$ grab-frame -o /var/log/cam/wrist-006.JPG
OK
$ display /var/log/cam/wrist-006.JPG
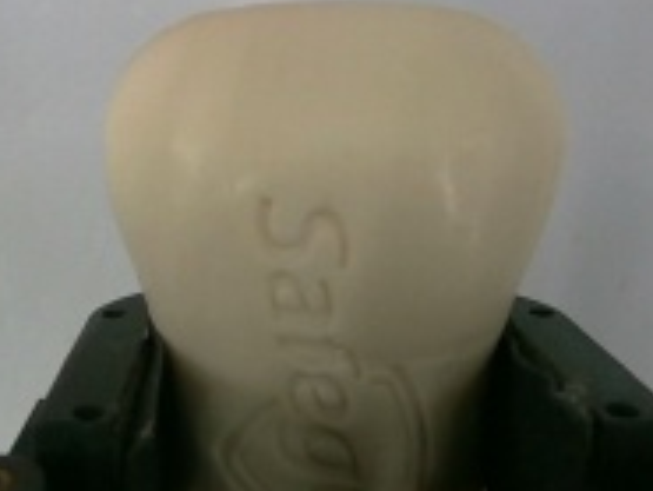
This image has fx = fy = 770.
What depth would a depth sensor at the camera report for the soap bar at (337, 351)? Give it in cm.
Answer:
7.3
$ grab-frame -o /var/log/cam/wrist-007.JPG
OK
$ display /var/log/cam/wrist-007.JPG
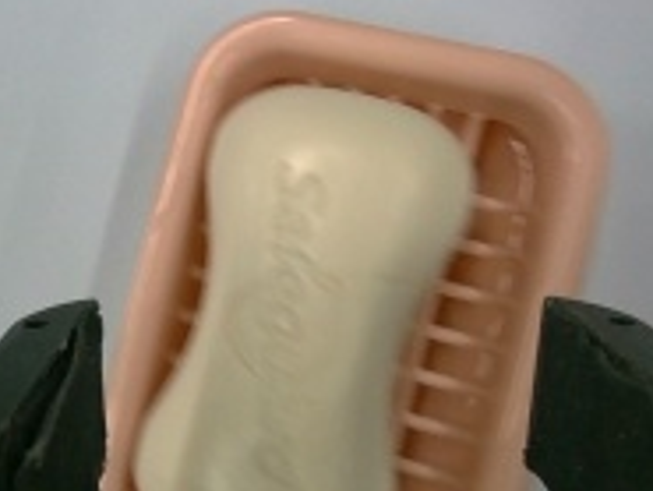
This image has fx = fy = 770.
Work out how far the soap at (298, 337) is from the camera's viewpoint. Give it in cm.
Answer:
14.2
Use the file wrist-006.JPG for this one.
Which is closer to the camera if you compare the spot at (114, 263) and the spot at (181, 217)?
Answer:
spot at (181, 217)
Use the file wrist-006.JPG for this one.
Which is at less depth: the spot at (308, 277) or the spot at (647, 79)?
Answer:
spot at (308, 277)
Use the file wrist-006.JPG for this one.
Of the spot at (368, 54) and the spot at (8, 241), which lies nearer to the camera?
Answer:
spot at (368, 54)
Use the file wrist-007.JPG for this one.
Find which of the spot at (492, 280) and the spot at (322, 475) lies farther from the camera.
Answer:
spot at (492, 280)
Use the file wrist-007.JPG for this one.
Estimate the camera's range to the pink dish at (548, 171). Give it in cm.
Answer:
16.8
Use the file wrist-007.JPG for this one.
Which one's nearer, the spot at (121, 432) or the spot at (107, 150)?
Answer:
spot at (121, 432)
